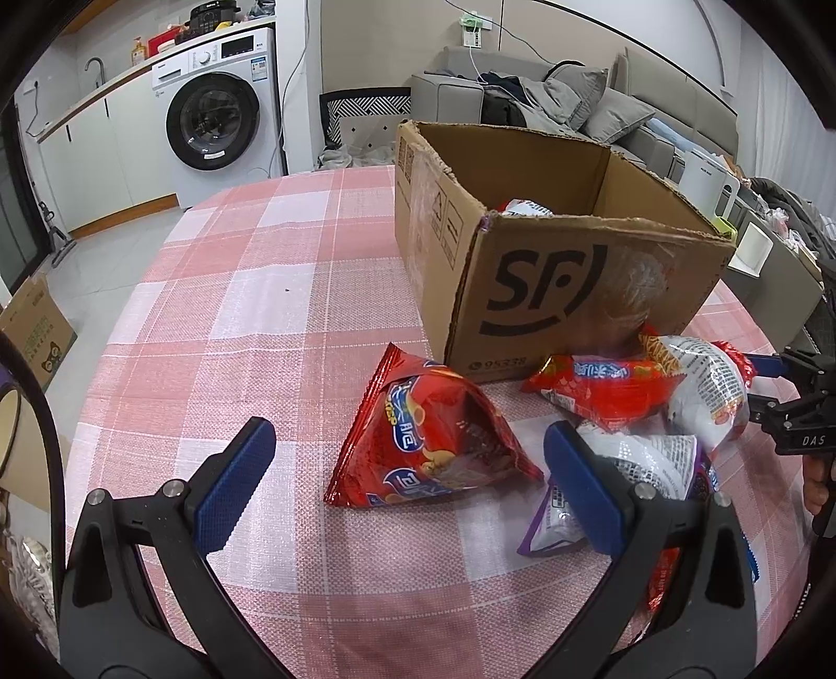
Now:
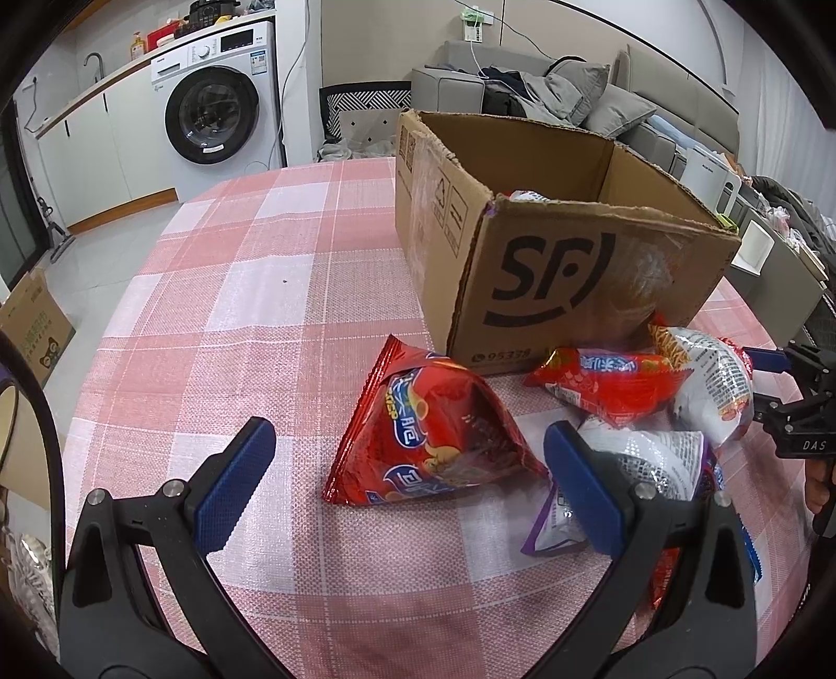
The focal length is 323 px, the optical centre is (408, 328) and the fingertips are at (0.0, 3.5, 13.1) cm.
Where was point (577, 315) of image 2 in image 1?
[572, 323]
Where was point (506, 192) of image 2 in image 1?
[501, 206]
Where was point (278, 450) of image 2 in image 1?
[281, 453]
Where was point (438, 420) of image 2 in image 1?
[434, 426]
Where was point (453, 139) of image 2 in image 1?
[451, 150]
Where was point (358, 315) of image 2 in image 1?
[359, 324]
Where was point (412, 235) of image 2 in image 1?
[411, 246]
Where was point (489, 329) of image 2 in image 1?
[485, 338]
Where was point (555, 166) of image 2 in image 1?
[552, 175]
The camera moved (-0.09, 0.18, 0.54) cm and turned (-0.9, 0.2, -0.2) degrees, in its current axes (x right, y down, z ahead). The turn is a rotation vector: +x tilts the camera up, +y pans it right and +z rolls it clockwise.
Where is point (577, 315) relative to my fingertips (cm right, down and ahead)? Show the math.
Same point in image 1: (572, 323)
Lens distortion: too large to triangulate
Estimated depth ≈ 13.7 cm
Right of the camera ≈ 8.0 cm
Down from the camera ≈ -0.6 cm
From the fingertips = (right, down, depth) - fingertips = (8.0, -0.6, 13.7) - (0.0, 3.5, 13.1) = (8.0, -4.1, 0.6) cm
Would closing now pinch that exact spot? no
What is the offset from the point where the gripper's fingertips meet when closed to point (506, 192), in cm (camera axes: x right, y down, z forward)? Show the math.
Same point in image 1: (501, 206)
Lens distortion: too large to triangulate
Estimated depth ≈ 24.1 cm
Right of the camera ≈ 8.1 cm
Down from the camera ≈ -11.2 cm
From the fingertips = (right, down, depth) - fingertips = (8.1, -11.2, 24.1) - (0.0, 3.5, 13.1) = (8.1, -14.7, 11.0) cm
Would closing now pinch that exact spot? no
